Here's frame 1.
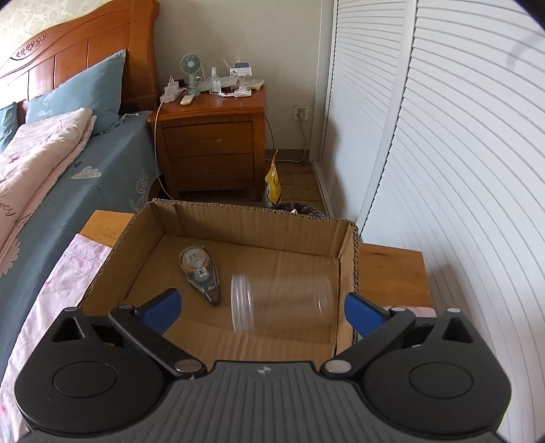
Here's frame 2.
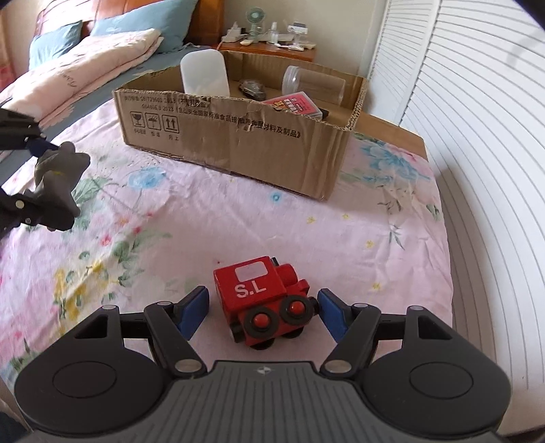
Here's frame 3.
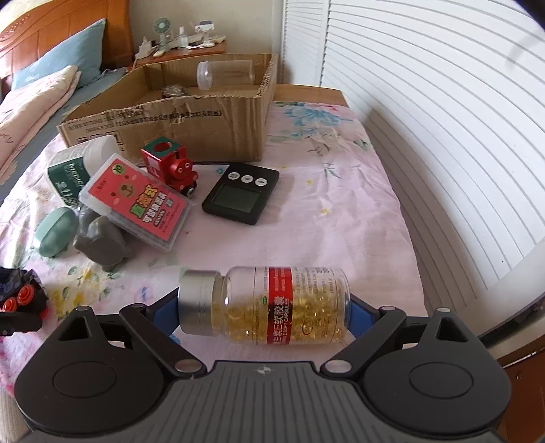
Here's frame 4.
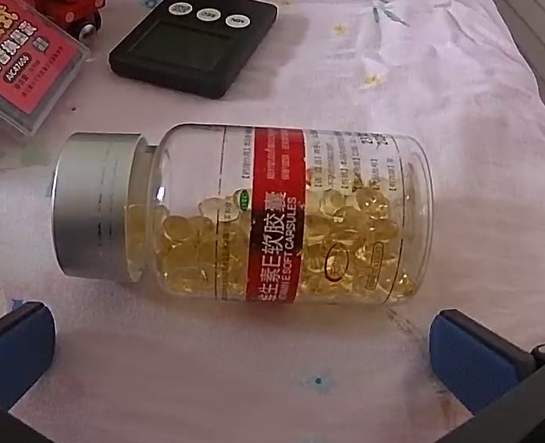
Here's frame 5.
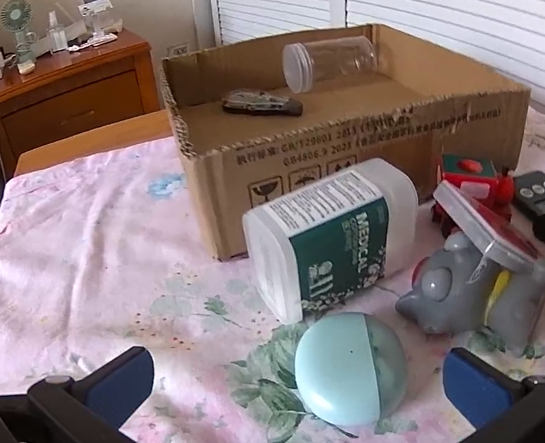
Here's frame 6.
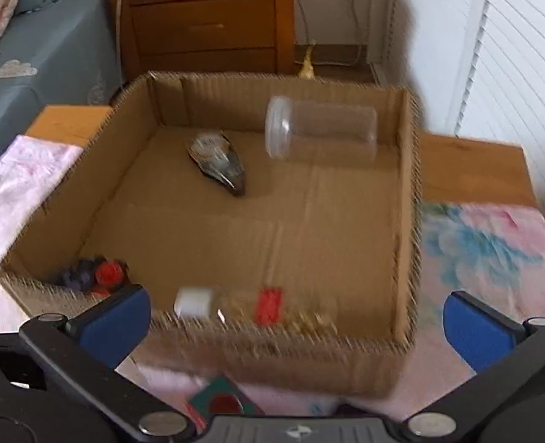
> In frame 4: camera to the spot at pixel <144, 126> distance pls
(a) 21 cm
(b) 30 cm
(a)
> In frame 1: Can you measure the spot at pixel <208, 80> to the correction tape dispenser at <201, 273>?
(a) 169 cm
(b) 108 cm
(b)
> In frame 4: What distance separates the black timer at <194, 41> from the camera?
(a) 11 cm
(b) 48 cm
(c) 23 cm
(c)
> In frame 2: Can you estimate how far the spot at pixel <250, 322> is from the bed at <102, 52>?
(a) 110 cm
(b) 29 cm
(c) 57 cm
(a)
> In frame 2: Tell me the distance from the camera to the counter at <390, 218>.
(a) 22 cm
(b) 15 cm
(a)
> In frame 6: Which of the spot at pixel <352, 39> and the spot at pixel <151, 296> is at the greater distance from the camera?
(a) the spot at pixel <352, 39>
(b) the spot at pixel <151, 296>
(a)
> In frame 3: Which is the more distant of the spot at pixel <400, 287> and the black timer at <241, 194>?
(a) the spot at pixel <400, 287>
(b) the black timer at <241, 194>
(b)
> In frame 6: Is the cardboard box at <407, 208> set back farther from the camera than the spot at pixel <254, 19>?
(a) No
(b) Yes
(a)
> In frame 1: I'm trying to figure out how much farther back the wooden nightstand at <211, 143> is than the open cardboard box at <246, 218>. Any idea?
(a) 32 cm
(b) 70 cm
(b)
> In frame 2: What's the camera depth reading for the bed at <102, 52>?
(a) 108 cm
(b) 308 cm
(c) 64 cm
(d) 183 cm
(c)
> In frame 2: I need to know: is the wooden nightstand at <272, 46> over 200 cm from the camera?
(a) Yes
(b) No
(b)
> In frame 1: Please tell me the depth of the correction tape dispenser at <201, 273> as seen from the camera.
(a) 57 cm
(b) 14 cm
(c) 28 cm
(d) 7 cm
(c)
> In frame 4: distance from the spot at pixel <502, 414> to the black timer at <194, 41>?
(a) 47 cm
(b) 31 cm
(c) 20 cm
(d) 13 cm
(c)
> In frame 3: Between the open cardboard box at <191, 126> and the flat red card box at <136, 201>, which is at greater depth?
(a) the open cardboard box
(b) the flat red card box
(a)
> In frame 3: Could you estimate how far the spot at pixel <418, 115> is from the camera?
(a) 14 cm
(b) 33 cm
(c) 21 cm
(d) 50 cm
(b)
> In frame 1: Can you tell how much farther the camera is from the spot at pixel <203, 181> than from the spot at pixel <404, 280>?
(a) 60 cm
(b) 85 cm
(b)
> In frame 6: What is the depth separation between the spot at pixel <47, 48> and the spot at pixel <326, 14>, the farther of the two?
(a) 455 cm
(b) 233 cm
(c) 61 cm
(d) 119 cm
(c)
